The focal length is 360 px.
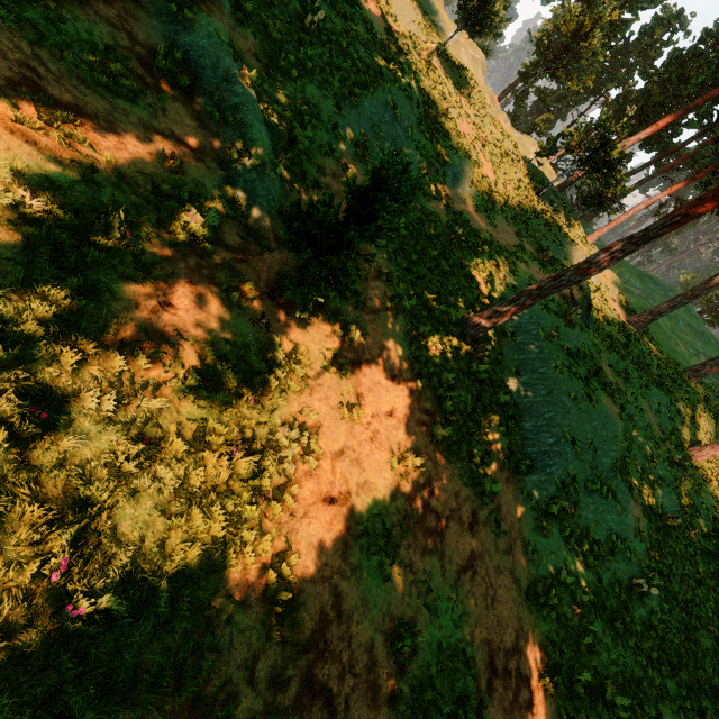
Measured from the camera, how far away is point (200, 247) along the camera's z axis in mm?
6316

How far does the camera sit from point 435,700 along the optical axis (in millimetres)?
6223

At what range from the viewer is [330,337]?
8031 millimetres

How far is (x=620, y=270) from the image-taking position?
136 ft

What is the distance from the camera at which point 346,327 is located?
8.46 meters

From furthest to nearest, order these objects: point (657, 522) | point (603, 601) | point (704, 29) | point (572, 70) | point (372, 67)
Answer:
point (704, 29)
point (572, 70)
point (657, 522)
point (372, 67)
point (603, 601)

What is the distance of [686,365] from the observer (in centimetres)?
3089

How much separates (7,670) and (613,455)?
1592 centimetres

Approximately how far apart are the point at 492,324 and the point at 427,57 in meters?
15.1

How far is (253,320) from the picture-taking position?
21.8ft

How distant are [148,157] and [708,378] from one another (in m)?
41.2

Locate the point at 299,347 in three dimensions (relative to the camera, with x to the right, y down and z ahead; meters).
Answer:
(-1.21, -0.24, 7.23)

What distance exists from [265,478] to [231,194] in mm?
5703

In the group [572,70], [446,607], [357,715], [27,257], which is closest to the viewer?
[27,257]

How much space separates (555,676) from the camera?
877cm

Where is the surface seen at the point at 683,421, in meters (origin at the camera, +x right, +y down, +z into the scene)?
(19.03, 3.66, 21.11)

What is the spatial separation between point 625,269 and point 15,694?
54293 mm

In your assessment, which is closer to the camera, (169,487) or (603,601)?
(169,487)

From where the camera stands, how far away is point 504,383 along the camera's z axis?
13.4m

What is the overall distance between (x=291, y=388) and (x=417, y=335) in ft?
17.8

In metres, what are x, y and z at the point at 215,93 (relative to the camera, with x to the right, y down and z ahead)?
(-3.09, -5.69, 7.70)

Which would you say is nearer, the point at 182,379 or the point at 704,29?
the point at 182,379
